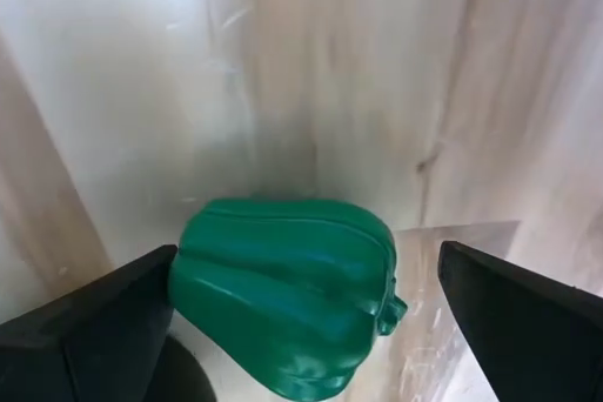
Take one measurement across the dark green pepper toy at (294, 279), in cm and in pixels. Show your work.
Physical size ~ 5.4 cm
Opposite edges: (207, 204), (372, 346)
Apparent size = sqrt((372 - 207)**2 + (346 - 204)**2) = 218 px
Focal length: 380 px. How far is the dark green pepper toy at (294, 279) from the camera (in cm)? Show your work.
Depth = focal length * physical size / apparent size = 380 * 5.4 / 218 = 9.4 cm
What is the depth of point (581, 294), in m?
0.071
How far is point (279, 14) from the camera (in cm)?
7.9
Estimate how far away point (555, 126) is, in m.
0.099
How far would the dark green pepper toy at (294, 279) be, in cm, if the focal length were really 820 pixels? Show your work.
Depth = focal length * physical size / apparent size = 820 * 5.4 / 218 = 20.3 cm
